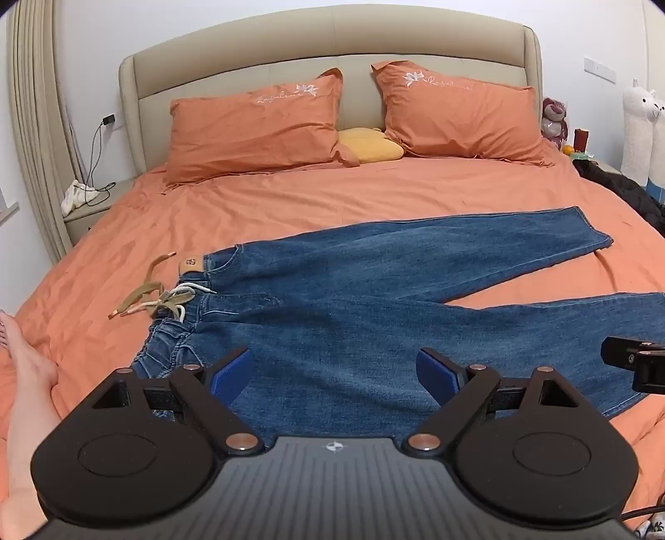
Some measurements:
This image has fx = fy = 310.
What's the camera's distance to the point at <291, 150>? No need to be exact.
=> 92 cm.
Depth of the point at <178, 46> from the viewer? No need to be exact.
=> 92 cm.
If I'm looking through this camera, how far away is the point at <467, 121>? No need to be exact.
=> 90 cm.
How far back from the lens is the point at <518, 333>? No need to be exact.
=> 36 cm.
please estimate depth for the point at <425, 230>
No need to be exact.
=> 57 cm.
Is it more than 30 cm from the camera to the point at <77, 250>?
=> Yes.
